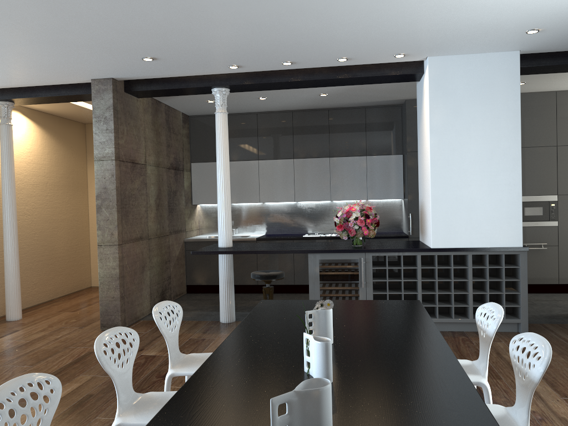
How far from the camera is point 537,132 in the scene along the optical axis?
727 centimetres

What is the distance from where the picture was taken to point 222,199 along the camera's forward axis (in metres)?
6.07

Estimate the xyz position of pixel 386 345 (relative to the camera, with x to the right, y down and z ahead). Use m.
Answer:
(0.54, 0.69, 2.56)

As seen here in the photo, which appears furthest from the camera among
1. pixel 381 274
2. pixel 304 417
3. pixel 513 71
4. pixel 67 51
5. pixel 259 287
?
pixel 259 287

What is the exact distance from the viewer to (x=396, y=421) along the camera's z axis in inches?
66.5

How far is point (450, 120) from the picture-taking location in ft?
17.3

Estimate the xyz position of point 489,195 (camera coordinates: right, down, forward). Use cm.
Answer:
(219, -19, 523)

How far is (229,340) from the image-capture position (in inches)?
108

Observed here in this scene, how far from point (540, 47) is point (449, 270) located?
252 cm

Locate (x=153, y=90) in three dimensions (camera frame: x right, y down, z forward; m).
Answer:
(-1.60, -1.51, 6.06)

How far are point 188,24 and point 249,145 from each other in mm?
4206

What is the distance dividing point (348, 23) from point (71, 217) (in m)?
6.23

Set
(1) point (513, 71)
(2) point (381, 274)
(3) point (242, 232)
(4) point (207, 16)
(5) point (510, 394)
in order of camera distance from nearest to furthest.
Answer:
(5) point (510, 394)
(4) point (207, 16)
(1) point (513, 71)
(2) point (381, 274)
(3) point (242, 232)

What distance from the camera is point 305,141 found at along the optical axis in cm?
817

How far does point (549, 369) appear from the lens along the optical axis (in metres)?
4.19

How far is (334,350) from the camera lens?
2491mm

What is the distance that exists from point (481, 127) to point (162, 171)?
4.38 metres

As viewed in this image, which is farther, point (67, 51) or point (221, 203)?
point (221, 203)

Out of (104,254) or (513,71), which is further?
(104,254)

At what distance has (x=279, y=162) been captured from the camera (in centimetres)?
824

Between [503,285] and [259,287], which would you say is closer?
[503,285]

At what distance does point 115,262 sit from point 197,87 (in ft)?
7.61

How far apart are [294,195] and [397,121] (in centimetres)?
206
